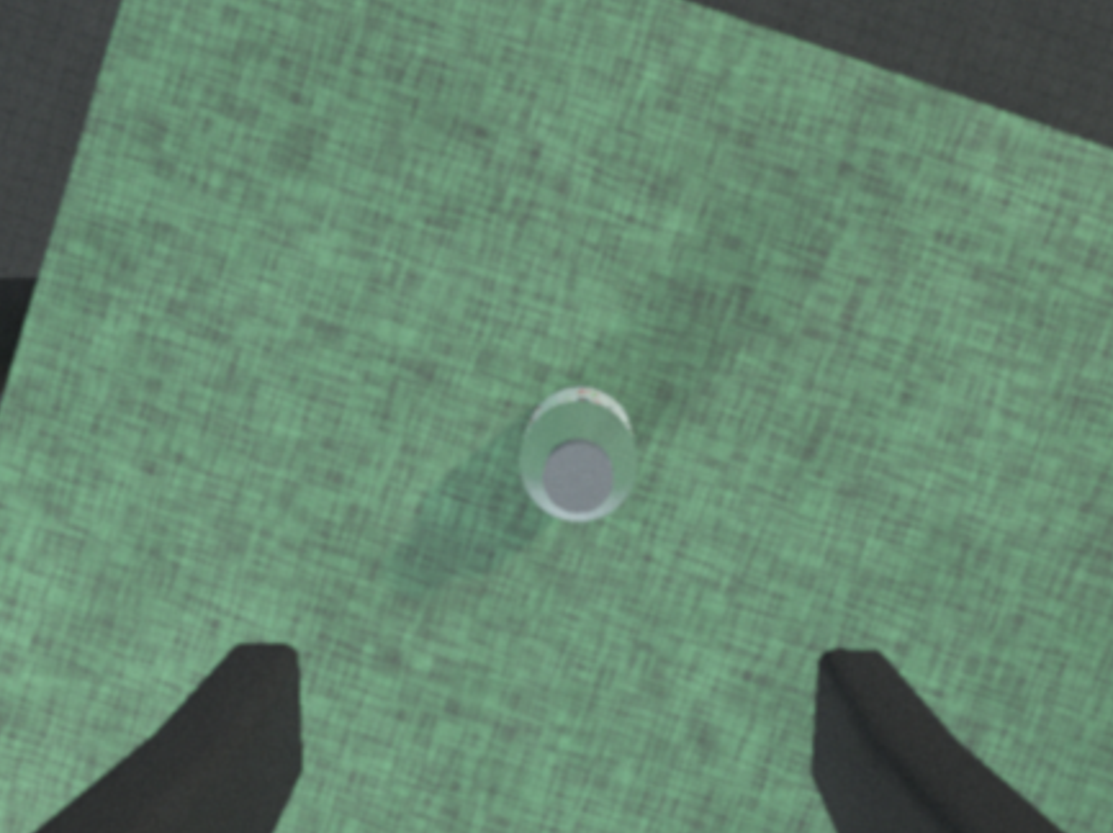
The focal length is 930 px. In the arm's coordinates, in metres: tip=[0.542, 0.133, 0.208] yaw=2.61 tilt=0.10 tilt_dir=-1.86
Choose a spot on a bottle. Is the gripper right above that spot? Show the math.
Bottle: at (579, 453)
Spot straight below the gripper: (577, 417)
Offset right in the picture ≈ 0.002 m
Offset up in the picture ≈ -0.011 m
Picture right, in the arm's axes = (cos(yaw), sin(yaw)) = (cos(2.61), sin(2.61)) = (-0.862, 0.507)
Picture up, in the arm's axes = (-sin(yaw), cos(yaw)) = (-0.507, -0.862)
Move = offset right × picture right + offset up × picture up = 0.002 × (-0.862, 0.507) + (-0.011) × (-0.507, -0.862) = (0.004, 0.010) m
New position = tip + move = (0.542, 0.133) + (0.004, 0.010) = (0.546, 0.143) m
Length of the move = √(0.004² + 0.010²) = 0.011 m
Lined up (within 0.02 m)? 0.011 < 0.02, so yes
